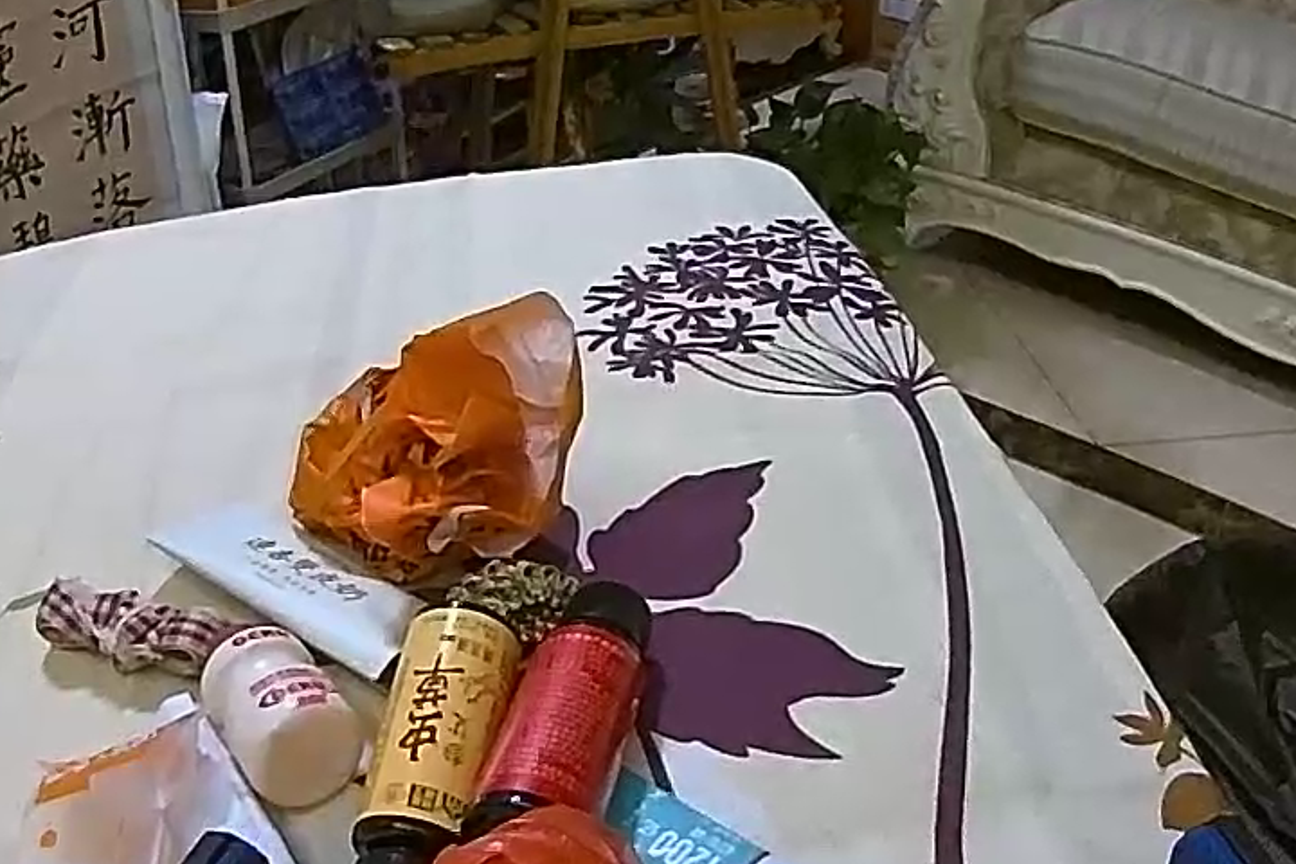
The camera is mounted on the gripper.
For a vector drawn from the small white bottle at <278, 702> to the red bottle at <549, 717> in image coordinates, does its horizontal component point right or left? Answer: right
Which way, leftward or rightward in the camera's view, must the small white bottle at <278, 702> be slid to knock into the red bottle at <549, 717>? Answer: rightward
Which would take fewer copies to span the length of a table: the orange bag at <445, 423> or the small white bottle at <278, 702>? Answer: the orange bag
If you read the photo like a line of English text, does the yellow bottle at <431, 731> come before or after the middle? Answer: before
